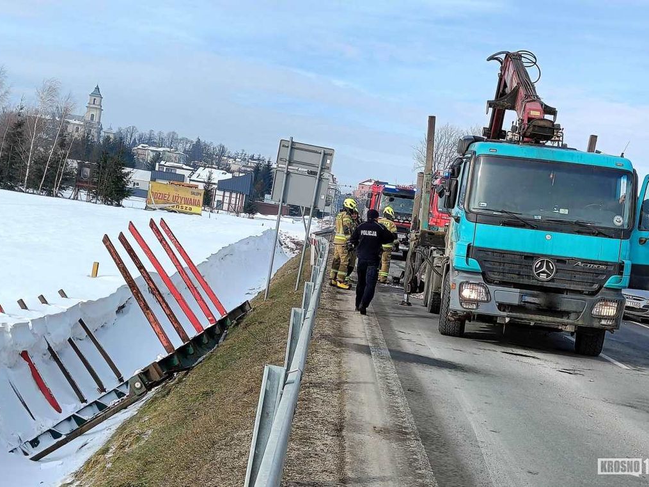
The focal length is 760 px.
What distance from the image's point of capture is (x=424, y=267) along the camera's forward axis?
16.4 meters

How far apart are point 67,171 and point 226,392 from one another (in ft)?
239

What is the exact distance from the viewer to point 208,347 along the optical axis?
14.3 metres

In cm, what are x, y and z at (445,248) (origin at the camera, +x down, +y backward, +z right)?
(9, -1314, 210)

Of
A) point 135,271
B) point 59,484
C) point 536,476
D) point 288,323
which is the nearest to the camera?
point 536,476

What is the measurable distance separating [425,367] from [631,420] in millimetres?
2553

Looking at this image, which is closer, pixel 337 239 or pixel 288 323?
pixel 288 323

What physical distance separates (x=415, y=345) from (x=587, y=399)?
10.2 feet

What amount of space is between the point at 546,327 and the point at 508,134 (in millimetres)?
3955

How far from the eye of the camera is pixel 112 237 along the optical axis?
108 feet

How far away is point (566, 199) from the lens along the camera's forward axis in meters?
10.7

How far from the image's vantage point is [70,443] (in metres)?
10.2

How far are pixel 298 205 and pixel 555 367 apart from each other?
692 centimetres

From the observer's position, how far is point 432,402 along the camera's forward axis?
7.54m

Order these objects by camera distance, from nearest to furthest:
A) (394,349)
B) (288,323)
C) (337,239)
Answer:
(394,349) → (288,323) → (337,239)

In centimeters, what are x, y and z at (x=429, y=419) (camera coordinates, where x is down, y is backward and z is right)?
(159, -685, 95)

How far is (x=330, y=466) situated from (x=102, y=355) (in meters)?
8.86

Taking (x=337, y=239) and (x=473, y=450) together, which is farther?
(x=337, y=239)

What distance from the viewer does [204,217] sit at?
6837cm

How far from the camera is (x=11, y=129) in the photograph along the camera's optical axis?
71.2m

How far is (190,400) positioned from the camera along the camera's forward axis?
955 cm

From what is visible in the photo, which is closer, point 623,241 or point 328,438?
point 328,438

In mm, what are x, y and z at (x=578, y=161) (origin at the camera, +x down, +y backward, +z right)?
(-1171, -10837, 3633)
